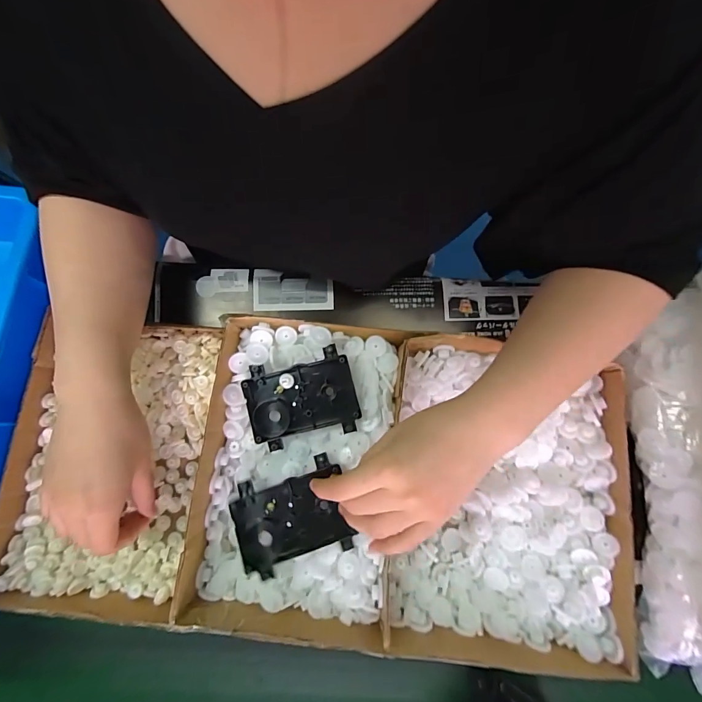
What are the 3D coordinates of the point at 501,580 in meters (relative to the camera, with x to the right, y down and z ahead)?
(0.133, 0.202, 0.331)

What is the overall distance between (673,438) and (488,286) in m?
0.209

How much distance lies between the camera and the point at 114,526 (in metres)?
0.276

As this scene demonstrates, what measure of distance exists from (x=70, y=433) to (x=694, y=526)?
49.6cm

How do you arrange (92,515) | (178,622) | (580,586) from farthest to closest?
(580,586) → (178,622) → (92,515)

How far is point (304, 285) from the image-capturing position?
1.301 ft

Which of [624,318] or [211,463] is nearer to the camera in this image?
[624,318]

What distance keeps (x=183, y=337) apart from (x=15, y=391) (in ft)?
0.469

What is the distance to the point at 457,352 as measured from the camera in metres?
0.371

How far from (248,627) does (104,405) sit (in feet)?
0.689

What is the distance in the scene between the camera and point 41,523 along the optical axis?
1.070ft

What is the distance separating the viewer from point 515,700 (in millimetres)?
337

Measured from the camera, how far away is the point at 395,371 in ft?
1.145

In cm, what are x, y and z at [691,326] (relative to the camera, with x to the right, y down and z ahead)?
(30.4, -2.3, 33.2)

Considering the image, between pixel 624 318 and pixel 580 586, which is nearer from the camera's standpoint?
pixel 624 318

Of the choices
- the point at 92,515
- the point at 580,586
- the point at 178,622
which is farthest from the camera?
the point at 580,586

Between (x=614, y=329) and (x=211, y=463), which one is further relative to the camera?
(x=211, y=463)

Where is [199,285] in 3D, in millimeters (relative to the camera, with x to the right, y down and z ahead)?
(-169, -74, 392)

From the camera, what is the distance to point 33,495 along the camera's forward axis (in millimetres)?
324

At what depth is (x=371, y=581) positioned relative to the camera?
0.320 m

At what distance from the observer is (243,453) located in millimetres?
353

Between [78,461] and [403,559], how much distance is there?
0.285m

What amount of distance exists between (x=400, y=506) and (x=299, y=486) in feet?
0.354
